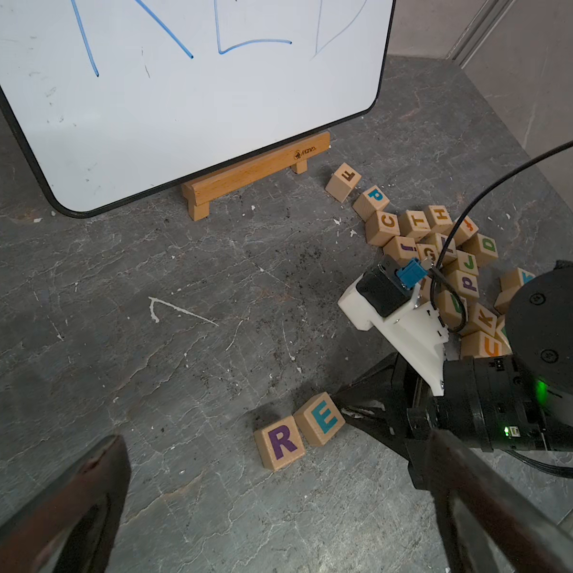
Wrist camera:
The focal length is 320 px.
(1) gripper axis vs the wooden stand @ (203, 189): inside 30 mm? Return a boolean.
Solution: False
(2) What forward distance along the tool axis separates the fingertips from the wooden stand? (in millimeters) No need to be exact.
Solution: 244 mm
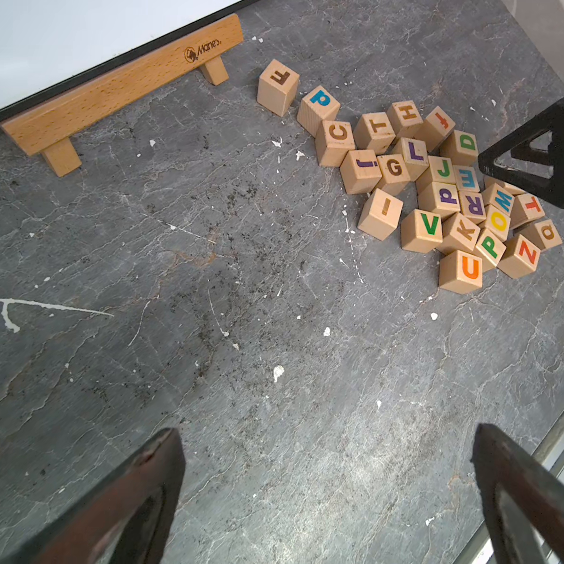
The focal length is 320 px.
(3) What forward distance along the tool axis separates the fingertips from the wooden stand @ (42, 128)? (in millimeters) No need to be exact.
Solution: 156 mm
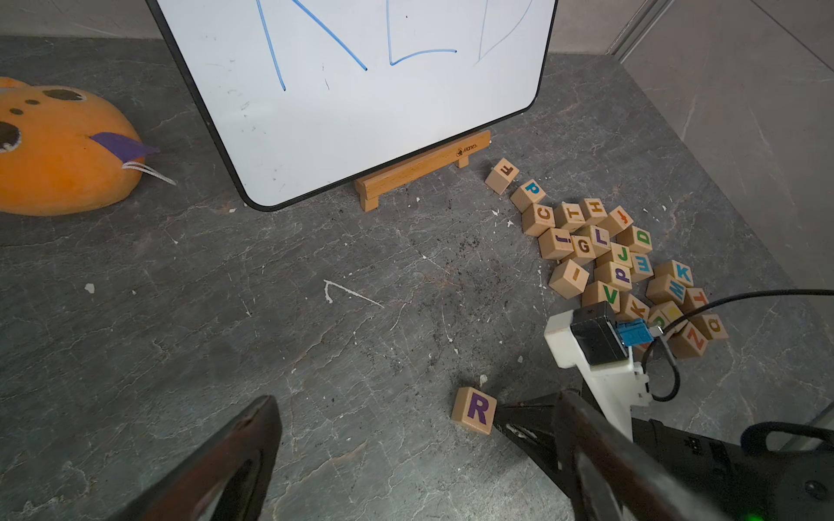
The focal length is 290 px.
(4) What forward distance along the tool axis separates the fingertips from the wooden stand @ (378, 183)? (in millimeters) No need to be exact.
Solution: 246 mm
